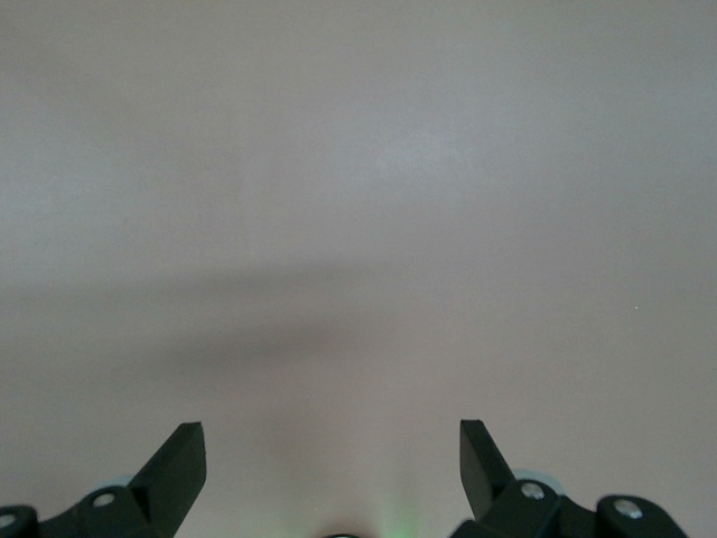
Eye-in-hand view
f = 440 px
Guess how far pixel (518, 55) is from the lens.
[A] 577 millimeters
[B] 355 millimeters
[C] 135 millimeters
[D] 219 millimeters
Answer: A
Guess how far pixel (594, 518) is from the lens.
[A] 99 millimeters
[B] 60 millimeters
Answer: A
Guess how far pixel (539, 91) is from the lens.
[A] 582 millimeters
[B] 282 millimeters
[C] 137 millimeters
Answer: A
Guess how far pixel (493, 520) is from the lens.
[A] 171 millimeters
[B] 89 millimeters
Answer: B
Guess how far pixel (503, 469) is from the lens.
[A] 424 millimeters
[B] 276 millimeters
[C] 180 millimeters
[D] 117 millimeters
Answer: D
